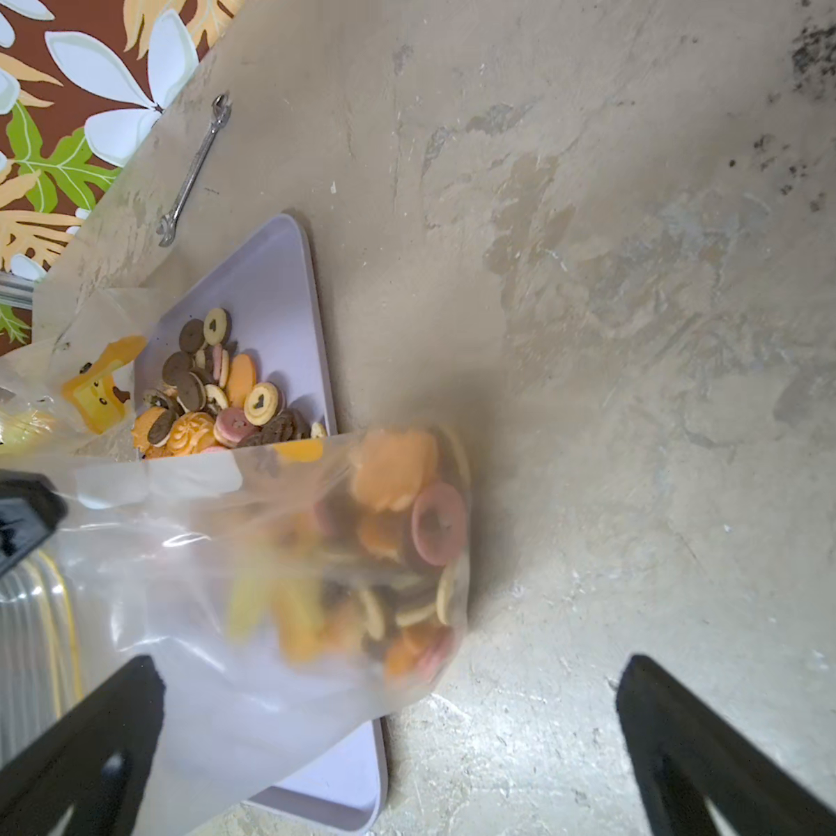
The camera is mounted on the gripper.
If the photo were rotated 180 degrees, which side would the tray seen at (262,283) end up on, right or left?
=> right
Turned upside down by a half turn, would the image show the tray seen at (262,283) in its right half?
=> yes
